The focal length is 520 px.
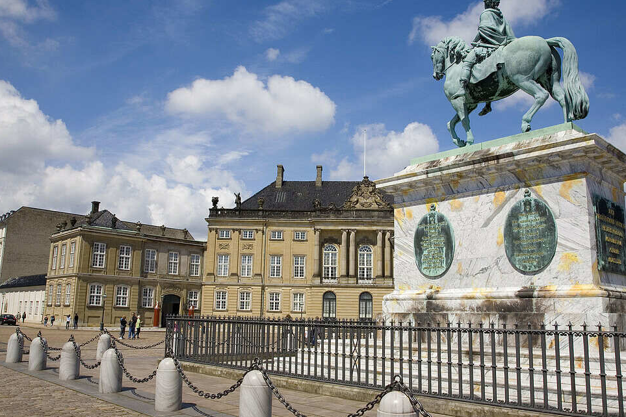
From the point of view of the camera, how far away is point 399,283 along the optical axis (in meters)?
10.4

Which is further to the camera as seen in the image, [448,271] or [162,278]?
[162,278]

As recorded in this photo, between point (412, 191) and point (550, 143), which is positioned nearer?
point (550, 143)

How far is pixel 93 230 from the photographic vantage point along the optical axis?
178 ft

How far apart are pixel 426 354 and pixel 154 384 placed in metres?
5.60

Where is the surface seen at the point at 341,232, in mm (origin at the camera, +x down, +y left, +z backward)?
(2687, -3146, -56598)

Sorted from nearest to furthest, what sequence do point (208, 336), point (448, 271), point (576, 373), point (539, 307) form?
point (576, 373)
point (539, 307)
point (448, 271)
point (208, 336)

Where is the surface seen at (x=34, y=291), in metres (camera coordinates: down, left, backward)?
(9.62, 32.28, -60.39)

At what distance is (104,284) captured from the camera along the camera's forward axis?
178 ft

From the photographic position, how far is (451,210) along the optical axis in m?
9.82

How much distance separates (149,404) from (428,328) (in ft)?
15.2

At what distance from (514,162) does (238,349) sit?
6849 millimetres

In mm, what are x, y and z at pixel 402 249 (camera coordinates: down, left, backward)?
(855, -1842, -10631)

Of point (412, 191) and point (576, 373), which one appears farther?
point (412, 191)

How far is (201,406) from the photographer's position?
799 centimetres

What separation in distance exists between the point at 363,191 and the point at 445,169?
47.7 meters

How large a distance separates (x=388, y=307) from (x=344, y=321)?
50.5 inches

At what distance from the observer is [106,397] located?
8.79 meters

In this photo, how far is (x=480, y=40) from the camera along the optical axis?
35.3ft

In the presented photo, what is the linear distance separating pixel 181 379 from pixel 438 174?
19.2ft

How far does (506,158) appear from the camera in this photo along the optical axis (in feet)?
29.0

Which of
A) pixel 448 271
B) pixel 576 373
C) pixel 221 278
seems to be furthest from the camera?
pixel 221 278

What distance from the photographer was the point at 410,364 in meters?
7.16
